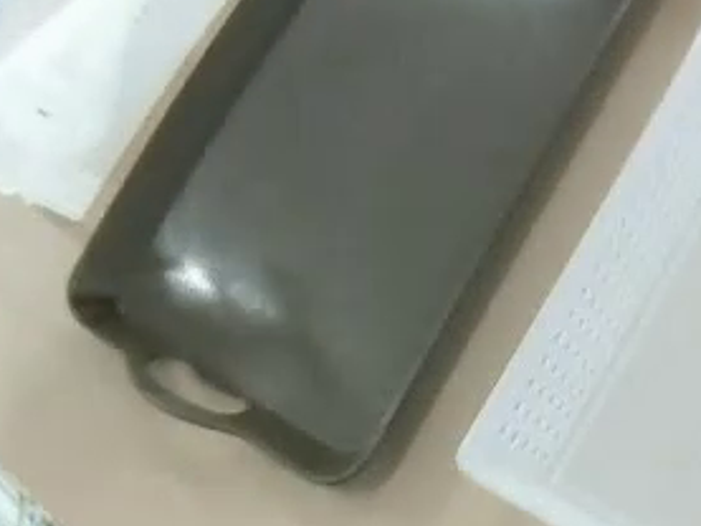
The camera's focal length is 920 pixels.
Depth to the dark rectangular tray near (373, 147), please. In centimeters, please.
About 57 cm.
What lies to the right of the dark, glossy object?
A white item with rows of small perforations lies to the right of the dark, glossy object.
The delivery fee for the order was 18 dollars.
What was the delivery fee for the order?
The delivery fee for the order was 18 dollars.
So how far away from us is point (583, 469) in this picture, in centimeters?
Depth: 43 cm.
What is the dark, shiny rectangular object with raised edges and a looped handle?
It is a tray.
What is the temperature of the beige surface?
The temperature of the beige surface cannot be determined from the photo.
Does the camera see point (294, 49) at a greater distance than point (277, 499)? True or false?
true
